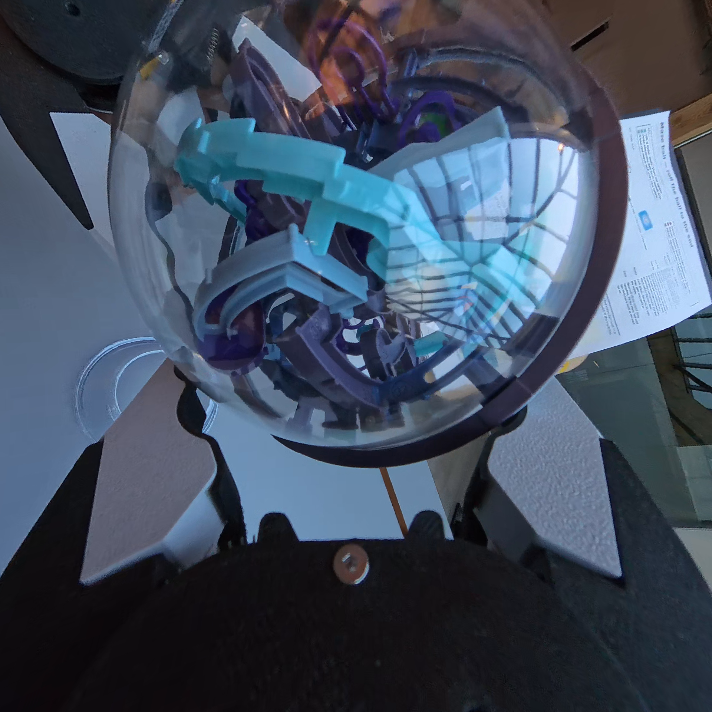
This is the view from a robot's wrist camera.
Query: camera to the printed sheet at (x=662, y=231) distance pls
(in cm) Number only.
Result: 41.2
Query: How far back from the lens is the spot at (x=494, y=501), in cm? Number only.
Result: 6.6
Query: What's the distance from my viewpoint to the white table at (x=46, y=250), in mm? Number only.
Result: 234
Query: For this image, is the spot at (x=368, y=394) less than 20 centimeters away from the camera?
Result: yes
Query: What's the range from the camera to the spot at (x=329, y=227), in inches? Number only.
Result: 2.7
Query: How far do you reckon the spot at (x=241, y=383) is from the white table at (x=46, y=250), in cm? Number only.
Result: 27.0
